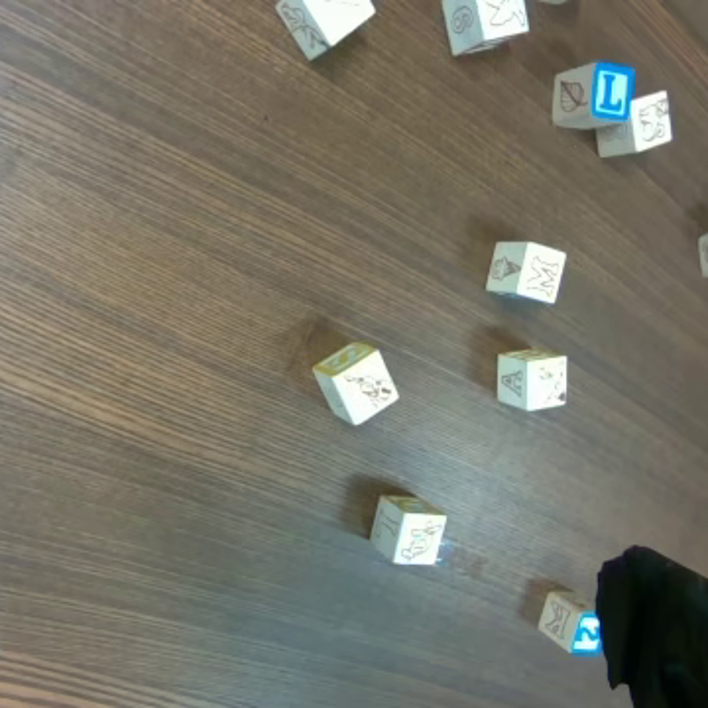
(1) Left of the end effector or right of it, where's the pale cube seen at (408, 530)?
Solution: Right
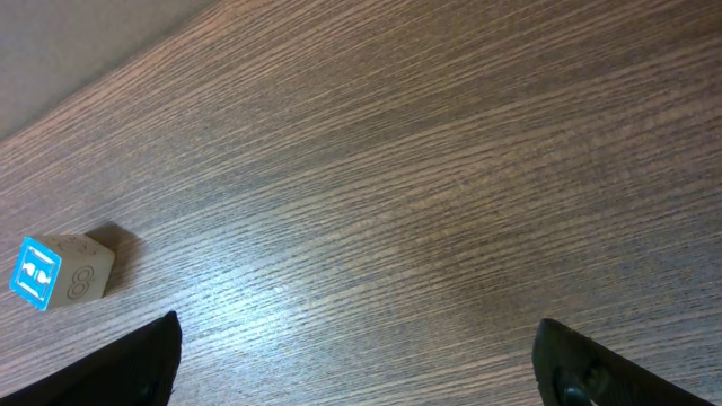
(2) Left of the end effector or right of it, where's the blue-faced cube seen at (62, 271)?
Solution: Left
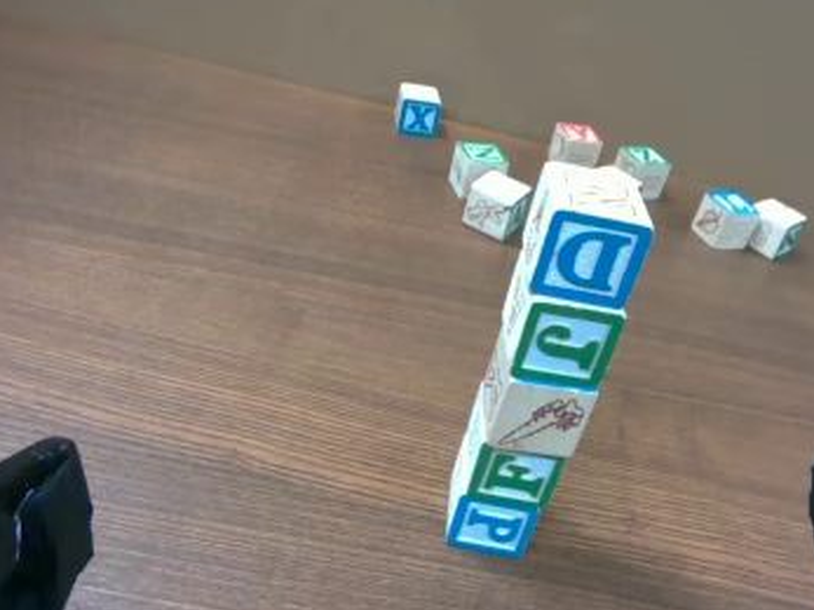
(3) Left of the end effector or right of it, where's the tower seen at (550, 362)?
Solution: Right
